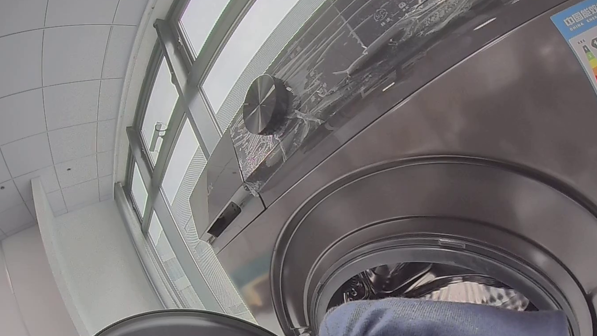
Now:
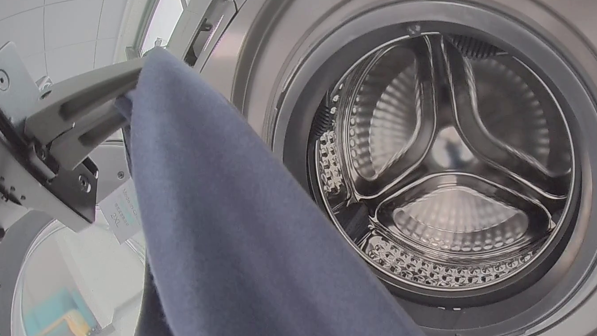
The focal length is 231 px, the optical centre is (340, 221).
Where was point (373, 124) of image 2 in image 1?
hidden
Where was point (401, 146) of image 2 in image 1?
hidden
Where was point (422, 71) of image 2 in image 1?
hidden
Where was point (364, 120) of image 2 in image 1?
hidden
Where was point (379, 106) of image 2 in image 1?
hidden
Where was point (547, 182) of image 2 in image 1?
hidden
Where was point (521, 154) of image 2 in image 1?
hidden
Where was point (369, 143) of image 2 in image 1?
hidden
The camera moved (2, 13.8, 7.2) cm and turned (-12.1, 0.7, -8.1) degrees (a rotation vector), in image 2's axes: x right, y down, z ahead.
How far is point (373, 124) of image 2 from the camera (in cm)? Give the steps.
Same point in image 1: hidden, so can't triangulate
Depth ~ 47.4 cm
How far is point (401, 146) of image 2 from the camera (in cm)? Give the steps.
Same point in image 1: hidden, so can't triangulate
Depth ~ 45.1 cm
